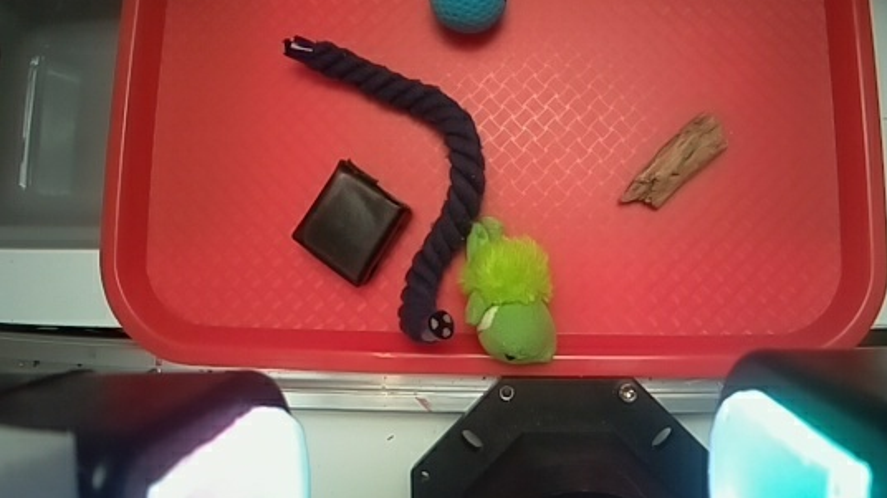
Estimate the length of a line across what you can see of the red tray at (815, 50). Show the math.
Physical size ≈ 40.6 cm
Edges: (112, 96), (875, 103)
Apparent size = √((875 - 112)² + (103 - 96)²) = 763 px
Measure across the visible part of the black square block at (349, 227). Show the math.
Physical size ≈ 4.7 cm
Edges: (326, 263), (378, 184)
Apparent size = √((378 - 326)² + (263 - 184)²) = 95 px
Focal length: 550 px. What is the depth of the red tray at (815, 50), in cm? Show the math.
Distance from the camera = focal length · physical size / apparent size = 550 · 40.6 / 763 = 29.3 cm
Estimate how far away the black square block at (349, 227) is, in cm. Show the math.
Distance from the camera = focal length · physical size / apparent size = 550 · 4.7 / 95 = 27.2 cm
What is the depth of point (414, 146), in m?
0.290
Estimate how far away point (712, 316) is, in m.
0.279
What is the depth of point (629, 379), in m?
0.260
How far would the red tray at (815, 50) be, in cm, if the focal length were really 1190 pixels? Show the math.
Distance from the camera = focal length · physical size / apparent size = 1190 · 40.6 / 763 = 63.3 cm
